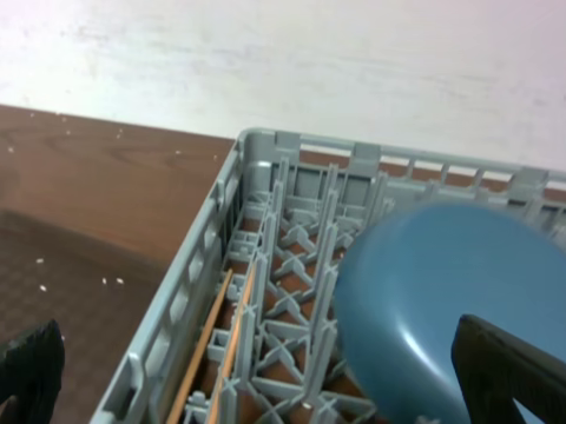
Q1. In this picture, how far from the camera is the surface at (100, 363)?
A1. 11.6 in

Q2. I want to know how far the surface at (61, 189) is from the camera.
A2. 19.1 in

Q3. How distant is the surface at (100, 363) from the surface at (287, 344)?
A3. 5.9 in

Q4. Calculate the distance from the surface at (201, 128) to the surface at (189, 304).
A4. 16.9 in

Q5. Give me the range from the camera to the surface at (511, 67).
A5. 21.3 in

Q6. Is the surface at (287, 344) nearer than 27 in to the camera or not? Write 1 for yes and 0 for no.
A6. 1

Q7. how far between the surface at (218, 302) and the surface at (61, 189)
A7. 11.7 in

